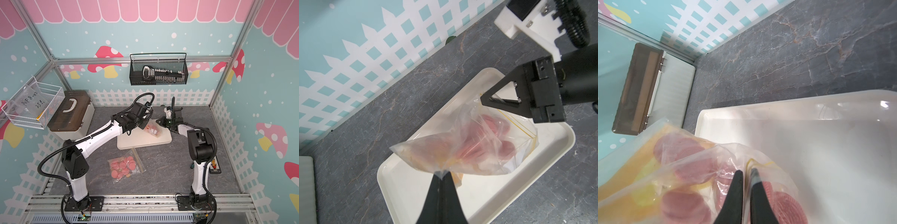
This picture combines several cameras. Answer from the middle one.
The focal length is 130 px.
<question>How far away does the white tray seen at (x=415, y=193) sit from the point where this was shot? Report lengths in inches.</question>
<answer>Approximately 11.6 inches.</answer>
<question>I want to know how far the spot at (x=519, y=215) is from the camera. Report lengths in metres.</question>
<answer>Its depth is about 0.247 metres.</answer>
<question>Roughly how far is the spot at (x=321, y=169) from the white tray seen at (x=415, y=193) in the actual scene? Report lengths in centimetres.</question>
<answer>~33.9 centimetres</answer>
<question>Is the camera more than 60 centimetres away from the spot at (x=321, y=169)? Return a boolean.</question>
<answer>False</answer>
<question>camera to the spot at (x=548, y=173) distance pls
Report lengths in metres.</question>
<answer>The depth is 0.256 metres.</answer>
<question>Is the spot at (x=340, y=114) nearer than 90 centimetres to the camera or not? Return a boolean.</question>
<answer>True</answer>
